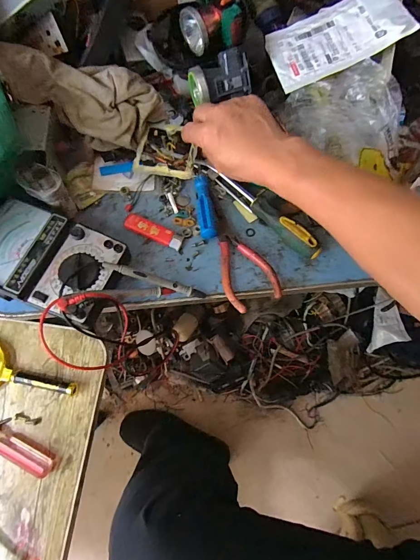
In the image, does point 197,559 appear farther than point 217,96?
No

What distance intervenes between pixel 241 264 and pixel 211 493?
28.7cm

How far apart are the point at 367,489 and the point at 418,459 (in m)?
0.153

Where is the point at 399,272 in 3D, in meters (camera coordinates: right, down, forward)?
(0.168, -0.006, 0.286)

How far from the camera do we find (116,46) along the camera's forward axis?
0.450 m

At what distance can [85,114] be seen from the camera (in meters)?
0.434

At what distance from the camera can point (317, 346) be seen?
0.772m

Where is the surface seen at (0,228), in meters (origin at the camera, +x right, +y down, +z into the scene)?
(-0.251, -0.062, 0.387)

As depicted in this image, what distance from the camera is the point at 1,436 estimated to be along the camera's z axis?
0.340 metres

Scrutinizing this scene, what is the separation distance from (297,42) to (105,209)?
346mm

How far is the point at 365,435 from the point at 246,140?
2.540 ft

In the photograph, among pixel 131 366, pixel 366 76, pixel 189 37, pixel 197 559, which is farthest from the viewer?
pixel 131 366

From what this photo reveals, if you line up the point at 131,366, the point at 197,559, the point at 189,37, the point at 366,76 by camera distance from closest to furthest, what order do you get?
1. the point at 197,559
2. the point at 366,76
3. the point at 189,37
4. the point at 131,366

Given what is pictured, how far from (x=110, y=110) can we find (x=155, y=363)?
1.641ft

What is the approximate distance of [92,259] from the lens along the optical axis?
383 mm

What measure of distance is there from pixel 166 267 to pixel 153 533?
0.292m

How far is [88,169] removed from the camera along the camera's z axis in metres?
0.465

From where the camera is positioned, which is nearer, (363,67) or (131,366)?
(363,67)

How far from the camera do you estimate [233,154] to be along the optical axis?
0.377m

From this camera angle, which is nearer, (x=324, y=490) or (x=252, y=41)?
(x=252, y=41)

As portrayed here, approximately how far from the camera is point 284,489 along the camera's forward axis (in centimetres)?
74.8

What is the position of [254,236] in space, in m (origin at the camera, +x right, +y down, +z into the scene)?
(0.061, -0.060, 0.446)

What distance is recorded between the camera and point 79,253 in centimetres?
38.6
